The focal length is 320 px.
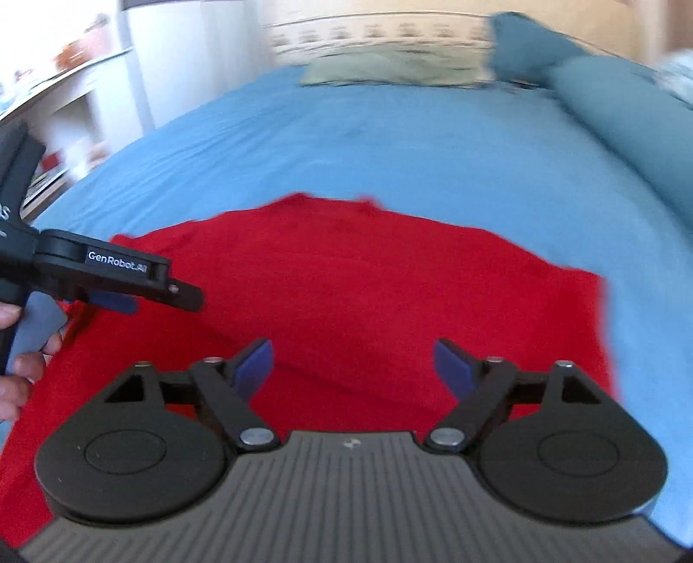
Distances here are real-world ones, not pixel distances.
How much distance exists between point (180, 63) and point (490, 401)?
142.4cm

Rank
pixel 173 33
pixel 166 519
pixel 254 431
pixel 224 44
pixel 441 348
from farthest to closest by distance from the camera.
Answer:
pixel 224 44 → pixel 173 33 → pixel 441 348 → pixel 254 431 → pixel 166 519

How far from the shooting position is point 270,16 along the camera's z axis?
3.592 ft

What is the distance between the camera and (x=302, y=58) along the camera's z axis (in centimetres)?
119.6

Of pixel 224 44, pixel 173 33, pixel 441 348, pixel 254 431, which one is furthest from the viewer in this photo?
pixel 224 44

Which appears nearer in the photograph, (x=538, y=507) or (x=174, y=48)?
(x=538, y=507)

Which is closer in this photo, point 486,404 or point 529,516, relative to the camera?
point 529,516

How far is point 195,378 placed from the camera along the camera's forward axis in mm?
83

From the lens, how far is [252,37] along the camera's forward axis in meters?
1.261

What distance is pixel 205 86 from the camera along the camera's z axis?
1.097m

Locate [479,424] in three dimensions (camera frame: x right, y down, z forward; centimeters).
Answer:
(2.8, 3.1, 6.3)

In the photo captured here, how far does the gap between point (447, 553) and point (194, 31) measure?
156.0 cm

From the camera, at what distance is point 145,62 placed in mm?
745

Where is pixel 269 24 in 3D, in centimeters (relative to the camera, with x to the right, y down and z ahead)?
(-39.8, -122.5, 111.8)

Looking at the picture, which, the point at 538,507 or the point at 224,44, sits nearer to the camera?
the point at 538,507

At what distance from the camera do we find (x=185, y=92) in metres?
0.989

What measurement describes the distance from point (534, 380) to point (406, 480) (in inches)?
2.23

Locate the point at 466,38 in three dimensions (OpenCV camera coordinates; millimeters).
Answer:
(462, -1014, 988)

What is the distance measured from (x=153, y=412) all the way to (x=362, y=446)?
0.158 ft

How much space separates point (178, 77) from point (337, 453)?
138.7cm

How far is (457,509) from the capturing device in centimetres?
4.1

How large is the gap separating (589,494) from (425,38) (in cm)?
147.5

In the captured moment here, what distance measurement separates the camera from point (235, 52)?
1.220 metres
